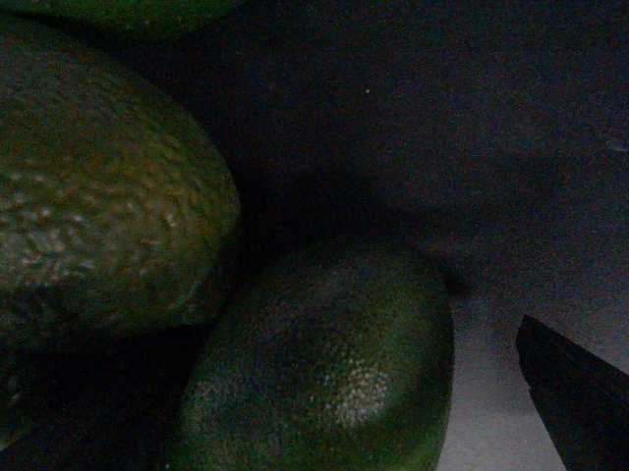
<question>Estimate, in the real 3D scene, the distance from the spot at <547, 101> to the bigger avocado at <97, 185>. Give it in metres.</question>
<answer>My estimate is 0.115 metres.</answer>
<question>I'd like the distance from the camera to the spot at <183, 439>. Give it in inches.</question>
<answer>Depth: 2.8 inches.</answer>
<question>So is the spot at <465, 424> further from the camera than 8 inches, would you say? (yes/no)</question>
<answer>No.</answer>
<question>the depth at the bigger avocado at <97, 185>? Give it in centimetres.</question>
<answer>6.5 centimetres, roughly.</answer>
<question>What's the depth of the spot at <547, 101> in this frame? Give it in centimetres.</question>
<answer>Looks like 11.0 centimetres.</answer>
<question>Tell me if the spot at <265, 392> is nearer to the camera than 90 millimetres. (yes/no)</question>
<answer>Yes.</answer>
